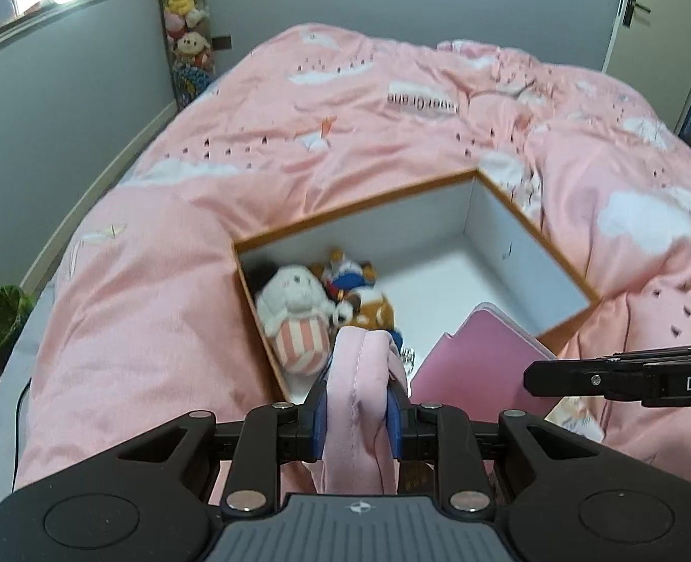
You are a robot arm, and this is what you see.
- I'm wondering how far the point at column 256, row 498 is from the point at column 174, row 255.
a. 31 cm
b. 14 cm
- a.
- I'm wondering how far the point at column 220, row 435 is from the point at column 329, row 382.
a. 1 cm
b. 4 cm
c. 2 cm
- b.
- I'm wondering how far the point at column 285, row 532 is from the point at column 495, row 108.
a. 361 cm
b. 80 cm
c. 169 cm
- b.
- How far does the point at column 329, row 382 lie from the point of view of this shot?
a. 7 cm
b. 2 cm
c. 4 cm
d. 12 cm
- d.
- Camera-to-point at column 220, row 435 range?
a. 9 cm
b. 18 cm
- a.
